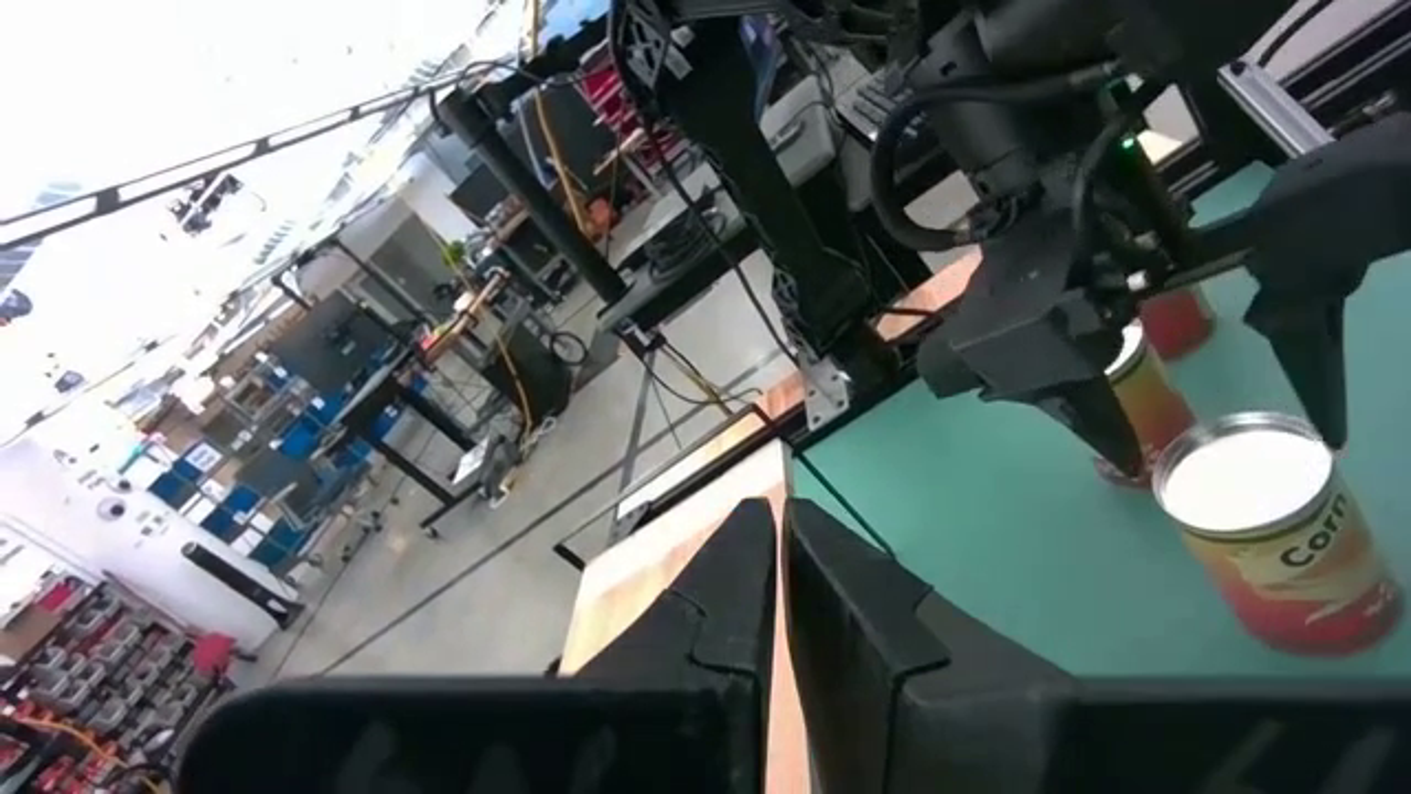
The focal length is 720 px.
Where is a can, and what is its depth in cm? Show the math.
Location: (1251, 488)
Edge pixels: (1211, 426), (1361, 647)
Apparent span = sqrt((1361 - 1211)**2 + (647 - 426)**2) = 267 px
Real span ~ 11.3 cm
Depth = focal length * real span / apparent span = 720 * 11.3 / 267 = 30.5 cm
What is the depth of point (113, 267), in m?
4.625
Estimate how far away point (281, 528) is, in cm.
531.9
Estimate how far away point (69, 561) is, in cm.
468.7
